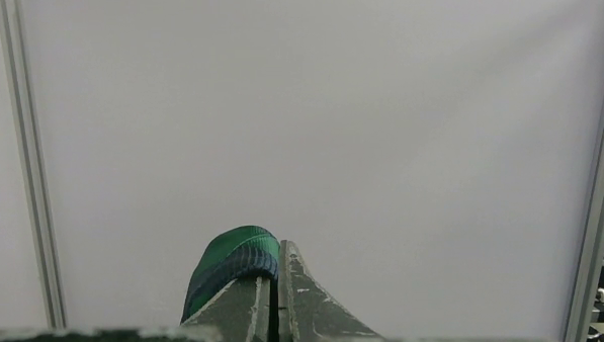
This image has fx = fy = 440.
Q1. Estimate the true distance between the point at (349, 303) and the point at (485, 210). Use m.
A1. 0.299 m.

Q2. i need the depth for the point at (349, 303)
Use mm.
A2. 834 mm.

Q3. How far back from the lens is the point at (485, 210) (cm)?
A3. 77.3 cm.

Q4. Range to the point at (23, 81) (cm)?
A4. 77.8 cm.

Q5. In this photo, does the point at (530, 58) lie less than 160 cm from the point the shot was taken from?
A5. Yes.

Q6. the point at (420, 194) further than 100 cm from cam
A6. No.

